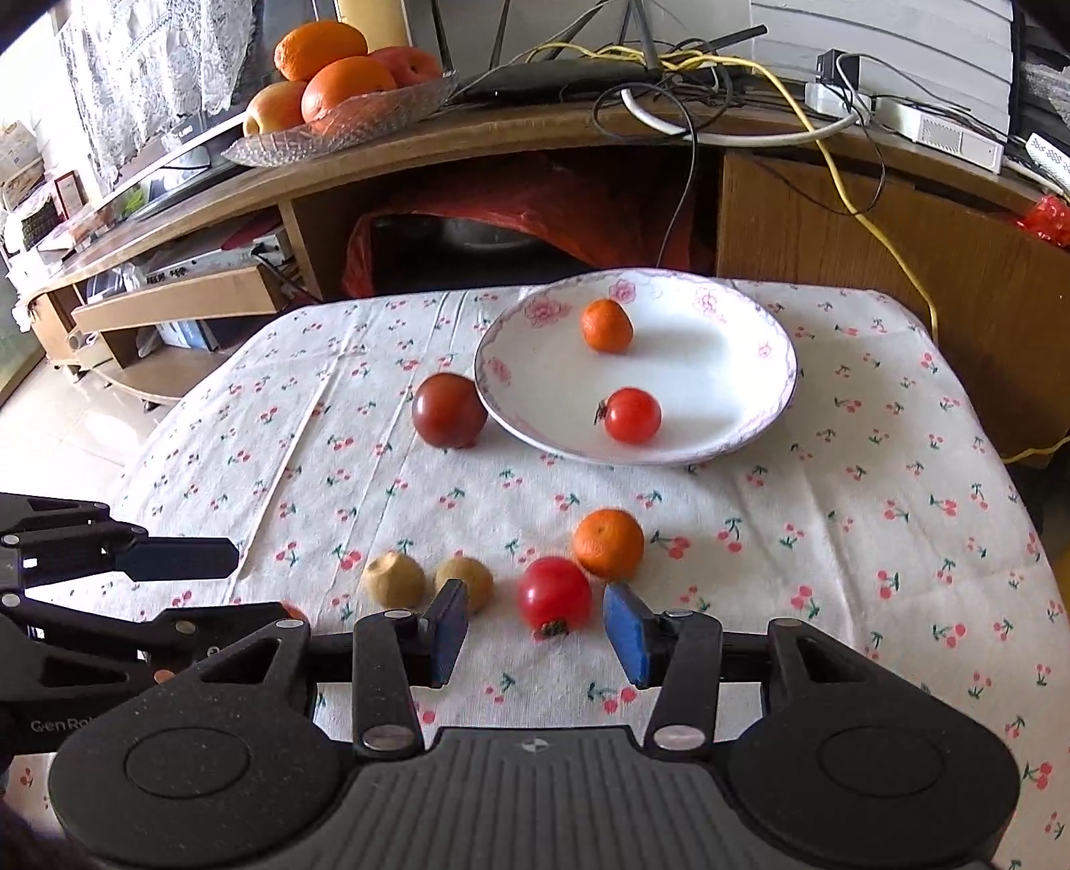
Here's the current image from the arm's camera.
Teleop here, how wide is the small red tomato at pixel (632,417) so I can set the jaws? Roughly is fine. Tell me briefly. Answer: Probably around 3 centimeters.
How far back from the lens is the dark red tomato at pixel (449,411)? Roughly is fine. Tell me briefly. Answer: Looks like 26 centimeters.
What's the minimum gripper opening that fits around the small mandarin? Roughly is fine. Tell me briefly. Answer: 3 centimeters or so.
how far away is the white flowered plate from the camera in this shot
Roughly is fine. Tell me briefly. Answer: About 21 centimeters.
